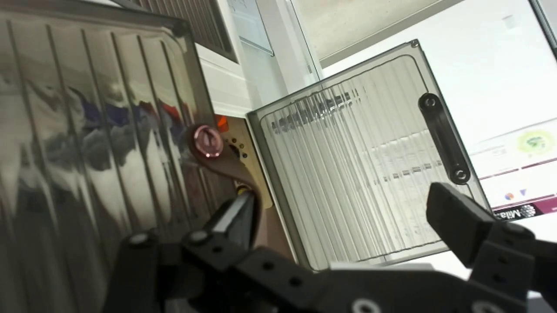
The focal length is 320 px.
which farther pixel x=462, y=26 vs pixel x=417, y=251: pixel x=462, y=26
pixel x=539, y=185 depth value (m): 2.86
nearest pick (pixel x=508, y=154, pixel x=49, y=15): pixel x=49, y=15
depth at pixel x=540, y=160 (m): 2.80
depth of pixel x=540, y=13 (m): 2.70
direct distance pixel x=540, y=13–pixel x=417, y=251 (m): 3.41
